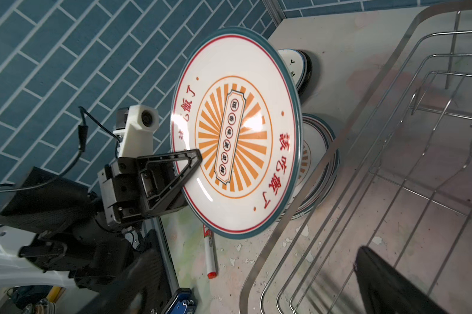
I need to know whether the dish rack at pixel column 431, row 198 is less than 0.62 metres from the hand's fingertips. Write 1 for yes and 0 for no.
1
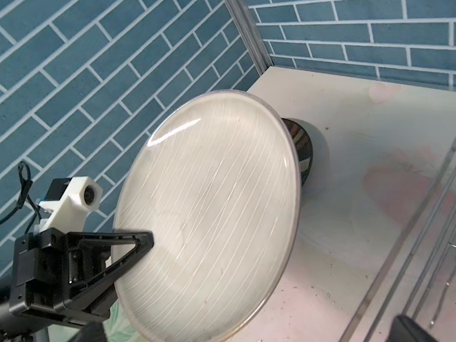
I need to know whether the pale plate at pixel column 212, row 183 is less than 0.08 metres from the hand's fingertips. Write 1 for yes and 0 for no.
0
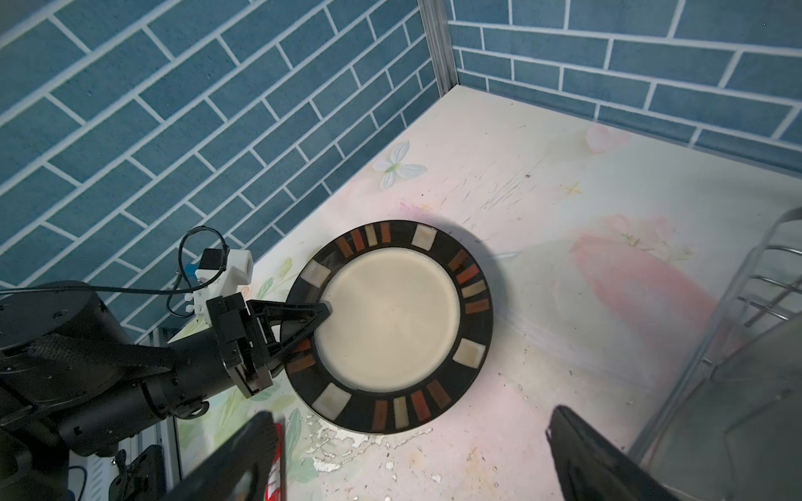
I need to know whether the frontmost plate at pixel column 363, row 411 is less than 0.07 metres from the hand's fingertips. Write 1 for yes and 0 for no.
0
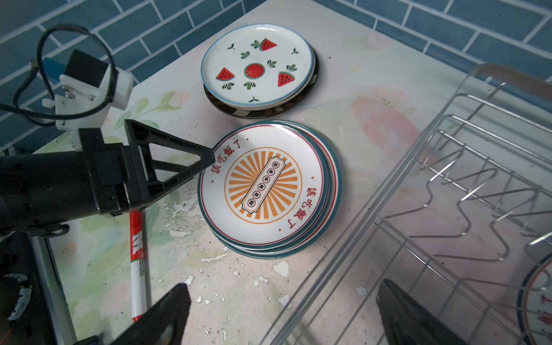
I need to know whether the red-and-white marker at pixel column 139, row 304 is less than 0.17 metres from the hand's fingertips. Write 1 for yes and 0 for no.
0
